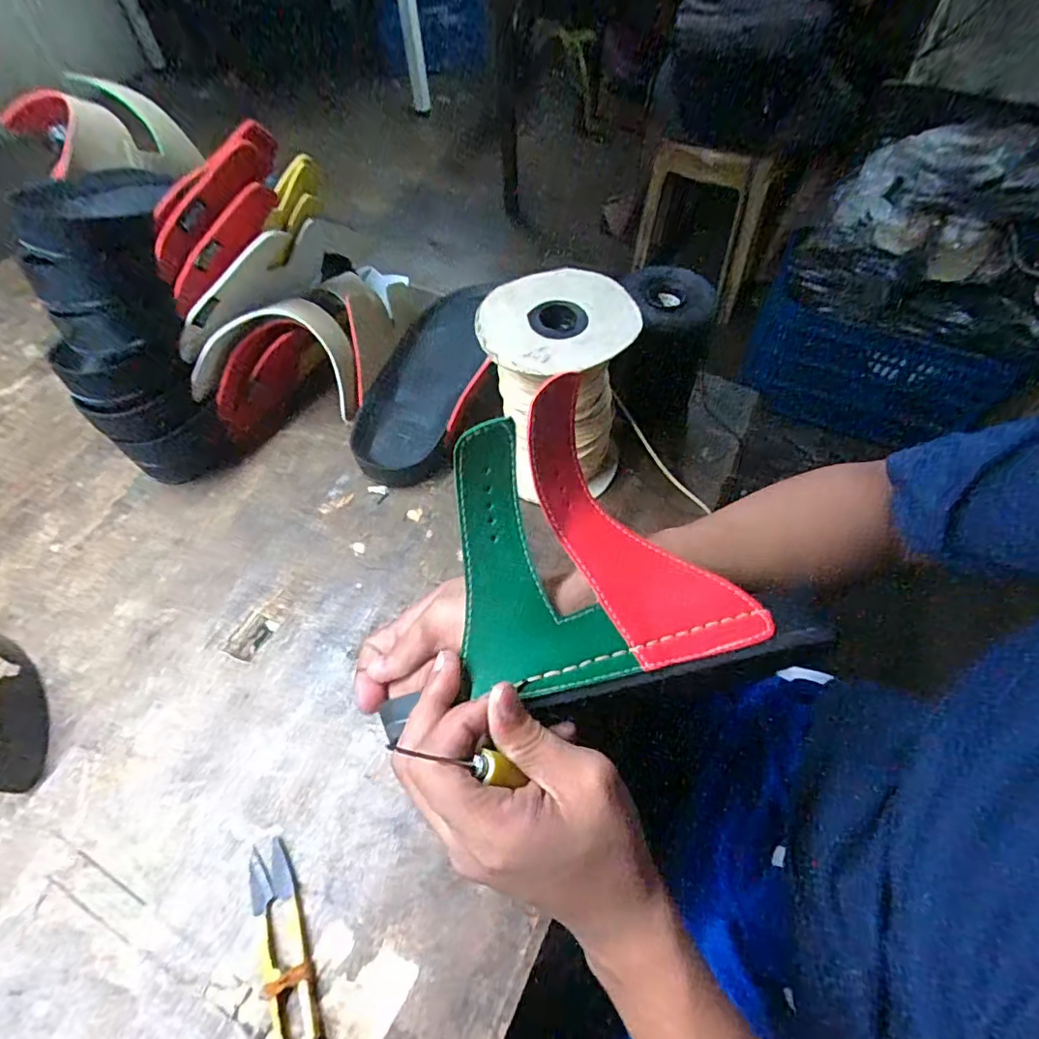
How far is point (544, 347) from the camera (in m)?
0.355
